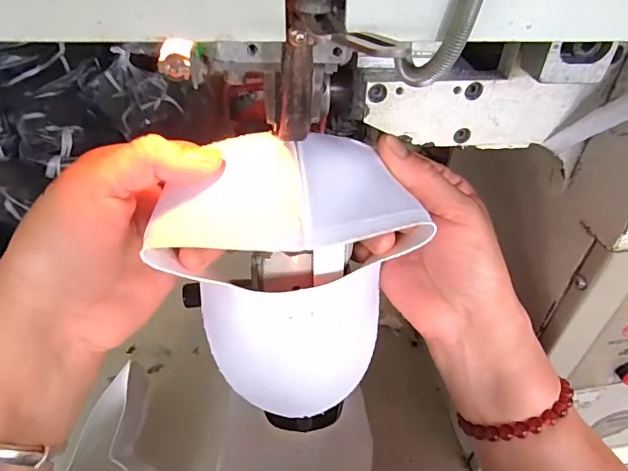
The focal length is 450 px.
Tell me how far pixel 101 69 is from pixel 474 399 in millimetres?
1544

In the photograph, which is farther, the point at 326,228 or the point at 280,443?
the point at 280,443

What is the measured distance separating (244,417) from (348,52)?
0.26 meters

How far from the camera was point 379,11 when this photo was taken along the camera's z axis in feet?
0.41

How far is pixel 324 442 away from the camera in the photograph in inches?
12.23

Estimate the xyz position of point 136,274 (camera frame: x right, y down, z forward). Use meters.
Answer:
(-0.085, 0.019, 0.226)

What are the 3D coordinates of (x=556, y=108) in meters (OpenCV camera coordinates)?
(0.117, -0.061, 0.210)

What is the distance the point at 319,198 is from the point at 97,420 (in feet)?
1.17

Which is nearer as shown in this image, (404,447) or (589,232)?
(589,232)

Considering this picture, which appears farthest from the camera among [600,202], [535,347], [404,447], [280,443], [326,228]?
[404,447]

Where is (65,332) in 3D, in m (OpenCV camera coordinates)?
(-0.106, 0.042, 0.204)

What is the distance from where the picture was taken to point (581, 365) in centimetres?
28.7

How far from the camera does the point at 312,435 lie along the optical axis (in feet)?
1.01

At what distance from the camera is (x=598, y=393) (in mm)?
320

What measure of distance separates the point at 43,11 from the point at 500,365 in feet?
0.81

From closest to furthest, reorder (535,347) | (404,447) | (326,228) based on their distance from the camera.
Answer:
(326,228) → (535,347) → (404,447)

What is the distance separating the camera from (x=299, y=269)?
0.24m

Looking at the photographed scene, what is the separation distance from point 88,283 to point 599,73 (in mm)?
229

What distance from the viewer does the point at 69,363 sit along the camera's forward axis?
0.686 feet

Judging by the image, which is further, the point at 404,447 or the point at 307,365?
the point at 404,447

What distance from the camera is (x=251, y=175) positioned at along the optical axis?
20.7cm

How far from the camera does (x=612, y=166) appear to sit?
0.21 m

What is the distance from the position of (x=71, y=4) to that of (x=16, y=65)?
153.7cm
